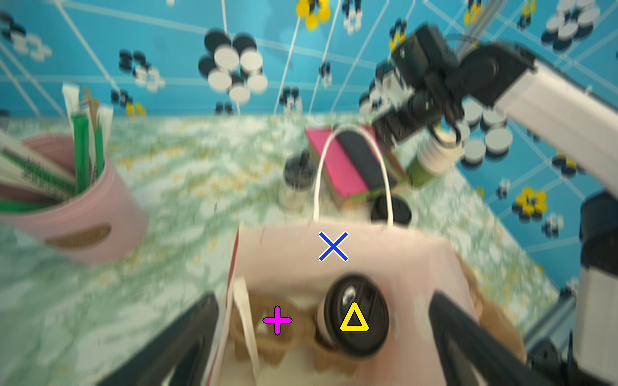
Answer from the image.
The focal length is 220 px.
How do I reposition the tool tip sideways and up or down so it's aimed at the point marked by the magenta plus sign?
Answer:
left by 0.07 m; down by 0.25 m
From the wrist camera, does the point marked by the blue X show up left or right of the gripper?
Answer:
right
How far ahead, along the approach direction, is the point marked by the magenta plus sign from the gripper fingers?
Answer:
0.15 m
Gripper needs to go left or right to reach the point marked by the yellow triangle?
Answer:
right
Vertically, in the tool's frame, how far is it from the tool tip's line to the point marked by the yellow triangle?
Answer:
down by 0.17 m
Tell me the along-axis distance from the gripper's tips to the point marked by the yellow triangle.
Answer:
0.11 m
